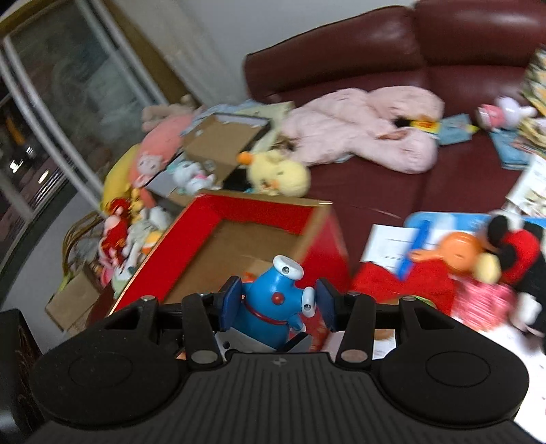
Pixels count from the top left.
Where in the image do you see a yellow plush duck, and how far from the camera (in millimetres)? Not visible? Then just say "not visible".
(278, 174), 691 mm
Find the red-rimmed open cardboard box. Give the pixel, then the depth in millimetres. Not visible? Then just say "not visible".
(259, 213), 400 mm
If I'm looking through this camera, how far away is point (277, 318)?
131 mm
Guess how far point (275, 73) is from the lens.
1095 mm
